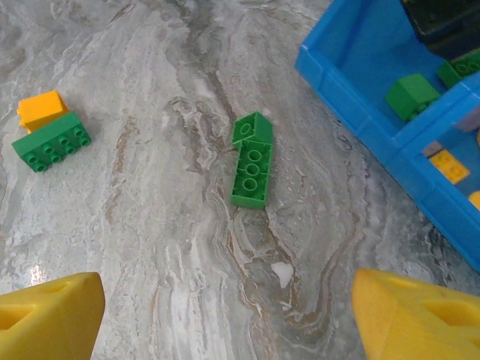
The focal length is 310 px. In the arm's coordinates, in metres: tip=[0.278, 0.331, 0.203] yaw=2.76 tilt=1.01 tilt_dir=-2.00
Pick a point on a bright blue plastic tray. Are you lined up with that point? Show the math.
Bright blue plastic tray: pixel (363, 46)
Spot straight below the gripper: (215, 336)
Offset right in the picture ≈ 0.183 m
Offset up in the picture ≈ 0.309 m
Picture right, in the arm's axes = (cos(yaw), sin(yaw)) = (cos(2.76), sin(2.76)) = (-0.928, 0.372)
Picture up, in the arm's axes = (-sin(yaw), cos(yaw)) = (-0.372, -0.928)
Move = offset right * picture right + offset up * picture up = 0.183 * (-0.928, 0.372) + 0.309 * (-0.372, -0.928) = (-0.285, -0.219) m
Target = tip + move = (0.278, 0.331) + (-0.285, -0.219) = (-0.007, 0.112) m
Length of the move = sqrt((-0.285)^2 + (-0.219)^2) = 0.359 m
Lined up (within 0.02 m)? 0.359 >= 0.02, so no
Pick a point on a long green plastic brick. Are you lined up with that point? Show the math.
Long green plastic brick: pixel (44, 147)
Spot straight below the gripper: (215, 336)
Offset right in the picture ≈ -0.162 m
Offset up in the picture ≈ 0.158 m
Picture right, in the arm's axes = (cos(yaw), sin(yaw)) = (cos(2.76), sin(2.76)) = (-0.928, 0.372)
Picture up, in the arm's axes = (-sin(yaw), cos(yaw)) = (-0.372, -0.928)
Move = offset right * picture right + offset up * picture up = -0.162 * (-0.928, 0.372) + 0.158 * (-0.372, -0.928) = (0.092, -0.207) m
Target = tip + move = (0.278, 0.331) + (0.092, -0.207) = (0.370, 0.124) m
Length of the move = sqrt(0.092^2 + (-0.207)^2) = 0.227 m
Lined up (within 0.02 m)? 0.227 >= 0.02, so no
